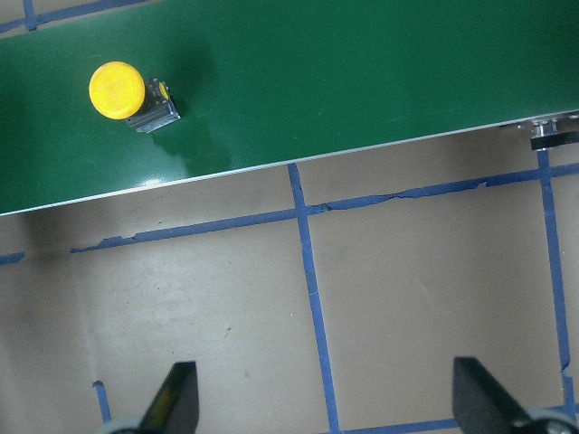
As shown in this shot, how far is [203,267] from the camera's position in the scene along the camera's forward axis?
44.1 centimetres

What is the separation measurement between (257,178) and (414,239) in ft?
0.557

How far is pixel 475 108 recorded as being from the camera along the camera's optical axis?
333 mm

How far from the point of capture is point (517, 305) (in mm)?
420

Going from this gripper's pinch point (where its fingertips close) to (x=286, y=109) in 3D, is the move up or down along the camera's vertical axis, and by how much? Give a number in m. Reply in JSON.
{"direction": "up", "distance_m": 0.146}

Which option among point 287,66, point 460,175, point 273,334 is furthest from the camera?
point 273,334

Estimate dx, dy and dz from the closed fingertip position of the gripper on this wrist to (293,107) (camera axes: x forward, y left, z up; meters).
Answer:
(0.185, 0.010, 0.148)

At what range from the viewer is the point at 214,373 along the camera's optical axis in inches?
17.80

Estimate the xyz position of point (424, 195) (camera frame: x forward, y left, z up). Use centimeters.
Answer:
(41.5, -13.1, 2.1)

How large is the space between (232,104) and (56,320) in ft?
1.029

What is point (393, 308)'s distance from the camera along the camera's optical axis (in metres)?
0.430

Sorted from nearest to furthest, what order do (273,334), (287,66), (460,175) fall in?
(287,66) < (460,175) < (273,334)

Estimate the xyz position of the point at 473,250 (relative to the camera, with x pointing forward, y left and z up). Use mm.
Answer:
(418, -181, -33)

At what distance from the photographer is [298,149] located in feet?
1.135

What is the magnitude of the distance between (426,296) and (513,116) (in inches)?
7.48

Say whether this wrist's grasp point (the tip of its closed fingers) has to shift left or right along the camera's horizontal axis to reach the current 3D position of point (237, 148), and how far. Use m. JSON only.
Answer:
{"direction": "left", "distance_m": 0.057}

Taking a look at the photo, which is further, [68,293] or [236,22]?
[68,293]

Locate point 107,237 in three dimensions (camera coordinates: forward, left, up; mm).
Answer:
(445, 195, -21)

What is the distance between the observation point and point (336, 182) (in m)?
0.422

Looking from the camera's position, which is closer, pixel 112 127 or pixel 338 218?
pixel 112 127

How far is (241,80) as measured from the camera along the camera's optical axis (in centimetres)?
34.8

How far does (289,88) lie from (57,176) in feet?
0.705

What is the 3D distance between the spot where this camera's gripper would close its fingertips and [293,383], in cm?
31.0

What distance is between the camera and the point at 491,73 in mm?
331

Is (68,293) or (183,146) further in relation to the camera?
(68,293)

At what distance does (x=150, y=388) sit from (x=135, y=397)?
21mm

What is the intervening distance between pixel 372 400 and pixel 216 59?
367 mm
